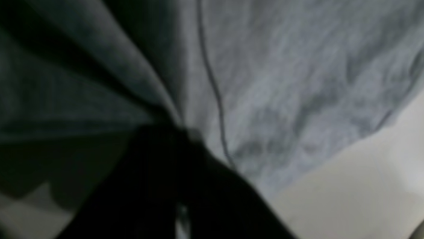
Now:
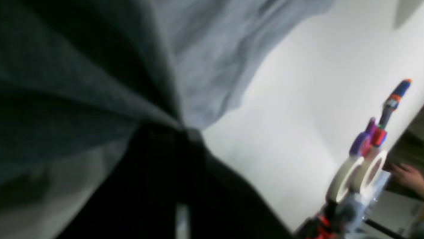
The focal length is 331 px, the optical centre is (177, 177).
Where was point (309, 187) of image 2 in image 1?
[396, 228]
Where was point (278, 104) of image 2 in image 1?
[392, 142]
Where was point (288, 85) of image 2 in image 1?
[409, 123]
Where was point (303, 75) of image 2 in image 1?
out of view
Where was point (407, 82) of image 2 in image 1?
out of view
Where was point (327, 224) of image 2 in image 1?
out of view
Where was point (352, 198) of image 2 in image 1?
out of view
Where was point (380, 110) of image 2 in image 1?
out of view
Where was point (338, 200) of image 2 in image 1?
out of view
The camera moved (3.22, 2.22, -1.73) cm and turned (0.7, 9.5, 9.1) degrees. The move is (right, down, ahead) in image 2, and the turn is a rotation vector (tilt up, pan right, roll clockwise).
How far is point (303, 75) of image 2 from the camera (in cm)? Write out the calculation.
Match in image 1: out of view, so can't triangulate
Estimated depth ≈ 36.1 cm
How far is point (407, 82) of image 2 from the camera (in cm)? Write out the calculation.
Match in image 1: out of view, so can't triangulate
Estimated depth ≈ 77.6 cm
